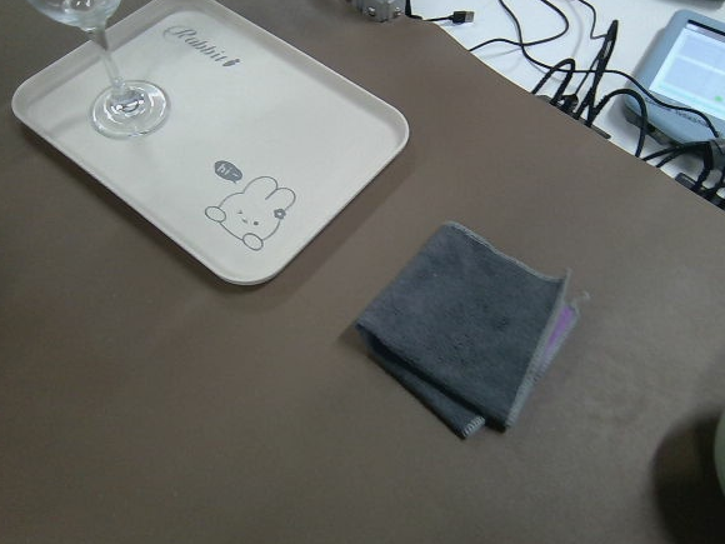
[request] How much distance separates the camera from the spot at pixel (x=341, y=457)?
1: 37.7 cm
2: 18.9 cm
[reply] 1
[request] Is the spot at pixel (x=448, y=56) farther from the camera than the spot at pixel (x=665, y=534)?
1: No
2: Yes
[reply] 2
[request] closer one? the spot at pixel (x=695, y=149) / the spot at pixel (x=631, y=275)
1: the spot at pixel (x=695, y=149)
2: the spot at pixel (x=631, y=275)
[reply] 2
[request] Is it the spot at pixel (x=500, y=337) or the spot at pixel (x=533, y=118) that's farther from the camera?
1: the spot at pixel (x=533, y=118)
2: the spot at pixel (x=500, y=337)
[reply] 1
